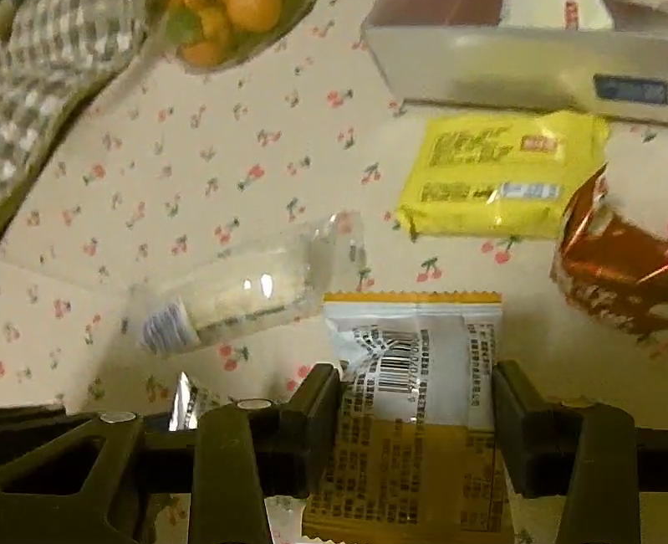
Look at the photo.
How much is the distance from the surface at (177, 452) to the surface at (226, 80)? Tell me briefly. Estimated: 36 cm.
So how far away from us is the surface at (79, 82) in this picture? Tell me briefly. That's 44 cm.
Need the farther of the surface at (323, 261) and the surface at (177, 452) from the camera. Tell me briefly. My answer is the surface at (323, 261).
